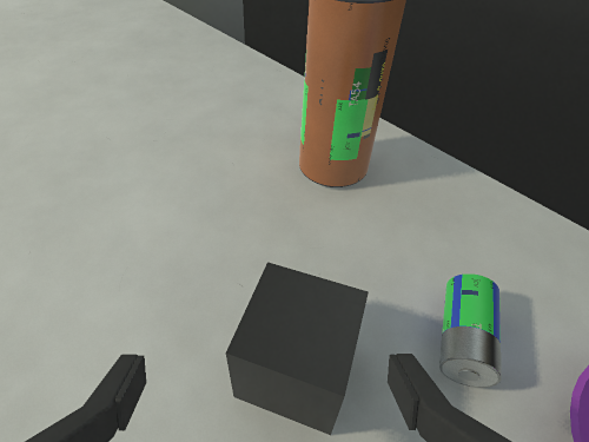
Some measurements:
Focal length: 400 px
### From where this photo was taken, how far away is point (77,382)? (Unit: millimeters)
193 mm.

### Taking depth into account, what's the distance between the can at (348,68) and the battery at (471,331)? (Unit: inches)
6.0 in.

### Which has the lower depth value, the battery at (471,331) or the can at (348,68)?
The battery.

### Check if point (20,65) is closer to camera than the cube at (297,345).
No.

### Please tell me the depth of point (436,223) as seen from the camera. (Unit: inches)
11.0 in.

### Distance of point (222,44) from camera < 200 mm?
No.

